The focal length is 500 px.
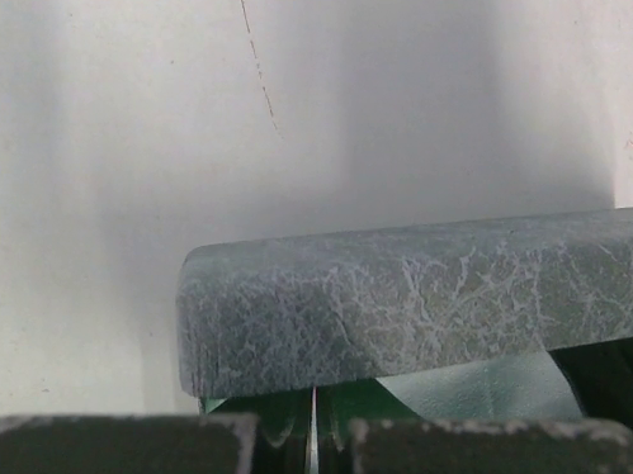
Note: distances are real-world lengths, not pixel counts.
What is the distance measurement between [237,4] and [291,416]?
12.1 cm

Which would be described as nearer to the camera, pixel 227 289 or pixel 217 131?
pixel 227 289

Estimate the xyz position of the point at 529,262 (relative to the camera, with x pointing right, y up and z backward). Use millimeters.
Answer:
(33, -4, -77)

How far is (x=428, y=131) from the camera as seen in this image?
163 millimetres

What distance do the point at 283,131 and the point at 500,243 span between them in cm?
8.9

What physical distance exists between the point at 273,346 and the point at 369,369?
15mm

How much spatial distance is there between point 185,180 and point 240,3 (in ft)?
0.179

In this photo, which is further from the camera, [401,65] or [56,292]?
[401,65]

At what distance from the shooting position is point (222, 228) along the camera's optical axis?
0.148m

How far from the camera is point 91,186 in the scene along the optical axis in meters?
0.140

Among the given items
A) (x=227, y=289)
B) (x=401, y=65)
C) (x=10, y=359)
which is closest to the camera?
(x=227, y=289)

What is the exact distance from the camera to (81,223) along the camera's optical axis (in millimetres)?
140

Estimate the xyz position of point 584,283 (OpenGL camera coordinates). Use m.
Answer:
(0.044, -0.008, -0.080)

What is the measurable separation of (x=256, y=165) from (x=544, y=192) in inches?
3.98

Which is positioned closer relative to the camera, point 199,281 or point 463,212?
point 199,281

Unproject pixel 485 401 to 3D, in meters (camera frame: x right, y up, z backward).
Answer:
(0.058, -0.057, -0.167)

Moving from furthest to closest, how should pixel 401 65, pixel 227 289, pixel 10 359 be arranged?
pixel 401 65 → pixel 10 359 → pixel 227 289

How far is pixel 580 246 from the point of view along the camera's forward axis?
0.080 meters

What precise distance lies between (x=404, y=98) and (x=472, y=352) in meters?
0.106

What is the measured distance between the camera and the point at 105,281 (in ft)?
0.465

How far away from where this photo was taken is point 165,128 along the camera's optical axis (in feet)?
0.472

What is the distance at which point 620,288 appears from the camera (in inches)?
3.21

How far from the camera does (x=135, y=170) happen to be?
14.3 cm
